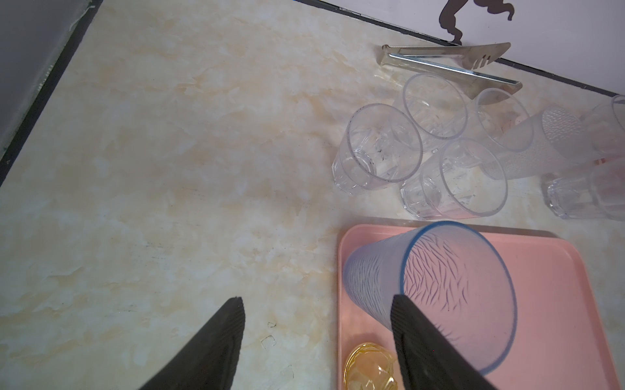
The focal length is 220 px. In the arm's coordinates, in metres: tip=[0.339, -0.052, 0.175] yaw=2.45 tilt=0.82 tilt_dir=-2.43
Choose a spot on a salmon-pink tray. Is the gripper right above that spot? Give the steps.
Salmon-pink tray: at (558, 356)
Going straight down, the gripper lands at: (287, 285)
Gap right in the picture ≈ 0.359 m
Gap up in the picture ≈ -0.088 m
Picture right, in the arm's axes = (cos(yaw), sin(yaw)) = (cos(2.45), sin(2.45)) = (-0.770, 0.638)
Picture up, in the arm's axes = (-sin(yaw), cos(yaw)) = (-0.638, -0.770)
Move = gap right * picture right + gap up * picture up = 0.359 * (-0.770, 0.638) + (-0.088) * (-0.638, -0.770) = (-0.220, 0.297) m
Target = tip + move = (0.339, -0.052) + (-0.220, 0.297) = (0.119, 0.245) m
Distance to move = sqrt((-0.220)^2 + 0.297^2) = 0.370 m
Lined up (within 0.02 m)? 0.370 >= 0.02, so no
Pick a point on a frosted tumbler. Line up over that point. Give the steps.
Frosted tumbler: at (439, 264)
Going straight down, the gripper lands at: (287, 285)
Gap right in the picture ≈ 0.130 m
Gap up in the picture ≈ 0.019 m
Picture right, in the arm's axes = (cos(yaw), sin(yaw)) = (cos(2.45), sin(2.45)) = (-0.770, 0.638)
Picture up, in the arm's axes = (-sin(yaw), cos(yaw)) = (-0.638, -0.770)
Move = gap right * picture right + gap up * picture up = 0.130 * (-0.770, 0.638) + 0.019 * (-0.638, -0.770) = (-0.112, 0.068) m
Target = tip + move = (0.339, -0.052) + (-0.112, 0.068) = (0.227, 0.016) m
Distance to move = sqrt((-0.112)^2 + 0.068^2) = 0.131 m
Lined up to begin with (within 0.02 m)? 0.131 >= 0.02, so no
